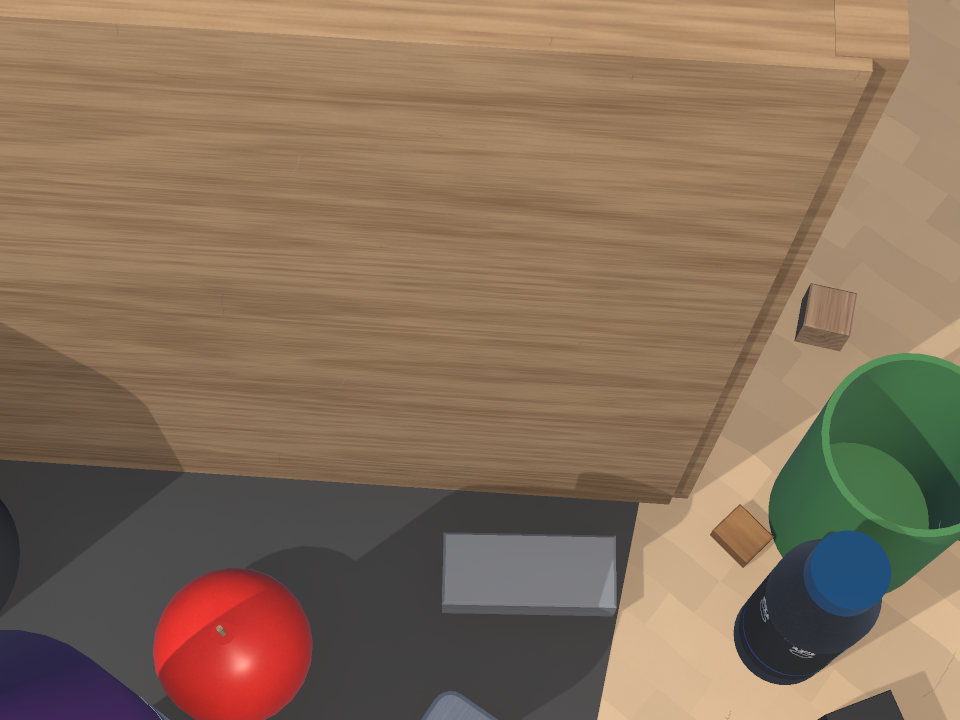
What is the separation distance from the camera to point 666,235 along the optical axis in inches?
17.83

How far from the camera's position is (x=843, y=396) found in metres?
0.64

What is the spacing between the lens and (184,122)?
1.340 feet

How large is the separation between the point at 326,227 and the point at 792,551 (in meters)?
0.26

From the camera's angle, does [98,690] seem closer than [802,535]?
Yes

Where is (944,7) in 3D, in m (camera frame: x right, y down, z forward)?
(0.246, -0.187, 0.819)

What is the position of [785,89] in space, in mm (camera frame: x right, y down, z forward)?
(74, -65, 373)

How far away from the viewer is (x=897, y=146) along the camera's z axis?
0.79 m

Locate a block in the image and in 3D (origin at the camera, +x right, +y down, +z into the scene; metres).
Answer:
(741, 535), at (0.119, 0.080, 0.703)

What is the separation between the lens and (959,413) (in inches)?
25.46

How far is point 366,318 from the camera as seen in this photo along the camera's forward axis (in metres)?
0.53

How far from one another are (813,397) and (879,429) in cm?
4.4

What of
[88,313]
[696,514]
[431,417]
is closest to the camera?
[88,313]

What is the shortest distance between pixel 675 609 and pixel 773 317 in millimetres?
228

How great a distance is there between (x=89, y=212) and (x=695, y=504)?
1.162 feet

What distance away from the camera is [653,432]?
24.53 inches

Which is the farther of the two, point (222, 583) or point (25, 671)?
point (222, 583)

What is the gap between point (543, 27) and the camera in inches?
14.43

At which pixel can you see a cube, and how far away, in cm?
(825, 317), 73.0 cm
